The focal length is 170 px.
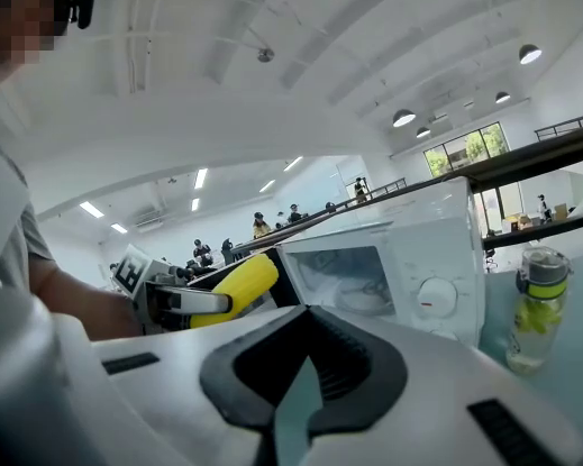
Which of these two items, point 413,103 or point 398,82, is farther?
point 413,103

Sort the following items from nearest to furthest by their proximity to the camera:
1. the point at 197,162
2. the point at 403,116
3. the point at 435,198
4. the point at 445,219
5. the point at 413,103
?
the point at 445,219 → the point at 435,198 → the point at 197,162 → the point at 403,116 → the point at 413,103

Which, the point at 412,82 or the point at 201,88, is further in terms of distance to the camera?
the point at 412,82

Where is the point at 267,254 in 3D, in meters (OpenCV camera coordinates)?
(-0.063, 0.057, 0.451)

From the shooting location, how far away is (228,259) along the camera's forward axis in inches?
101.63

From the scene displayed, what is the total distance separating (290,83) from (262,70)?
0.721m

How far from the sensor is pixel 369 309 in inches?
13.25

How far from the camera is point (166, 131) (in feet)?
5.551

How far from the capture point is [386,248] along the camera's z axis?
0.197 metres

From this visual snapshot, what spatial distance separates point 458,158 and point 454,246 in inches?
267.87

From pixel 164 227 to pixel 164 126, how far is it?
14.141 feet

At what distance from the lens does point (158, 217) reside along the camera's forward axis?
4925 mm

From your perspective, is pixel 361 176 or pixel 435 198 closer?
pixel 435 198

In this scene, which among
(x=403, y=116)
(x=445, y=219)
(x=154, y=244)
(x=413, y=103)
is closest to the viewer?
(x=445, y=219)

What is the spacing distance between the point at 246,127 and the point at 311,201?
289.3cm

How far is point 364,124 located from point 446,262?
5681mm

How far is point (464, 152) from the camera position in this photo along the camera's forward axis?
11.329 feet

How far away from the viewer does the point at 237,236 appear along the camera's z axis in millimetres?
5251

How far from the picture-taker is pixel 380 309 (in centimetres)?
31.7

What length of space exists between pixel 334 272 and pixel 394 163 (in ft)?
19.789

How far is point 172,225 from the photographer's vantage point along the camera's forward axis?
5072 millimetres

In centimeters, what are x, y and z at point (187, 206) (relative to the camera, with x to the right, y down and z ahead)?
(-349.6, -84.2, 524.0)

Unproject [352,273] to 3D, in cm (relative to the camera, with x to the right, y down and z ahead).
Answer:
(20.2, 13.9, 54.4)
